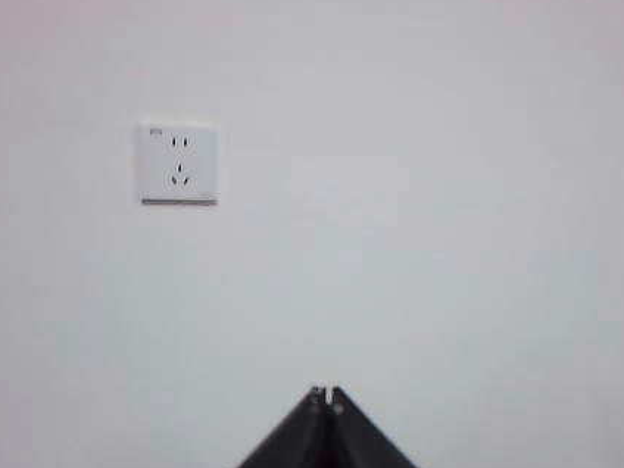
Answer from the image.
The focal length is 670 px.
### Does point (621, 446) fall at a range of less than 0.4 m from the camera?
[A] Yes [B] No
B

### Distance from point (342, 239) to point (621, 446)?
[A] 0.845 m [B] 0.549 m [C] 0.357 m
B

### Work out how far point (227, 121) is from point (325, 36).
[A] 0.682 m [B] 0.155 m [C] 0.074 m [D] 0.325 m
B

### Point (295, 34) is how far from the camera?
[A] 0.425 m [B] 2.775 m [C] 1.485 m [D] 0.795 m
D

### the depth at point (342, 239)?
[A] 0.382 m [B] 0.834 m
B

